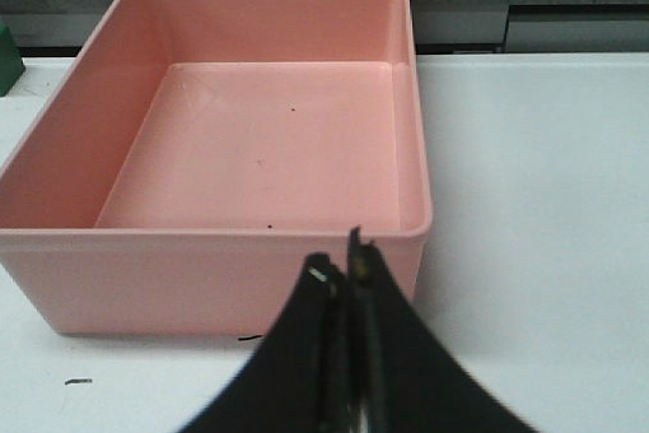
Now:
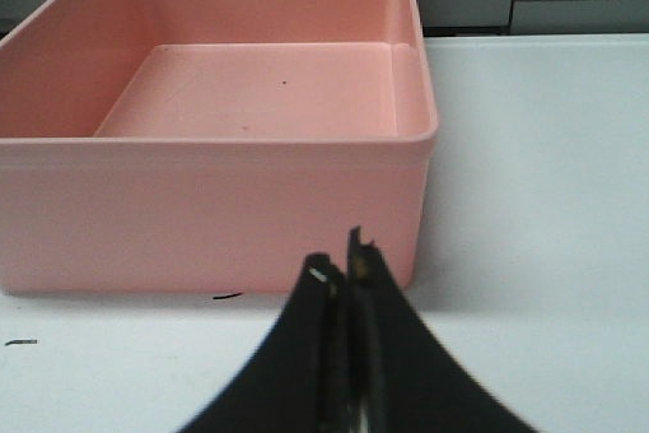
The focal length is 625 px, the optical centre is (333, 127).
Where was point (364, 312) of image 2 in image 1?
on the gripper
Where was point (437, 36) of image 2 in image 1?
[434, 53]
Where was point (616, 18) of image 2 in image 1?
[605, 38]
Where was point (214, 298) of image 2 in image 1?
[239, 339]
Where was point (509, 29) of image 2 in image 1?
[504, 46]
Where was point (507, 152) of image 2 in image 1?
[496, 187]
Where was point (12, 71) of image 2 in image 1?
[52, 134]
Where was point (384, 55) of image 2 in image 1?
[385, 75]
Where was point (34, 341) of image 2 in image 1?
[90, 381]
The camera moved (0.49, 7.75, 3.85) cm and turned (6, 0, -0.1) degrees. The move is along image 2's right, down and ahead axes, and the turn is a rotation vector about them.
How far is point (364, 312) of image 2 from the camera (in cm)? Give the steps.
In image 1: it moves with the camera, so can't triangulate
Estimated depth ≈ 9.0 cm
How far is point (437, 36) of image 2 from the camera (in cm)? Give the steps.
In image 1: (434, 53)
Lens distortion: small
With the camera's turn undone = (434, 53) rotated by (-6, 0, 0.1) degrees = (433, 119)
Disparity in y = 119 - 36 = 83 px
Pixels from centre = 119 - 127 = -8 px
Depth = (focal length × move down - pixels from centre × move ahead) / disparity = (625 × 7.75 - (-8) × 3.85) / 83 = (4843.75 - (-30.8)) / 83 = 4874.55 / 83 = 58.7 cm
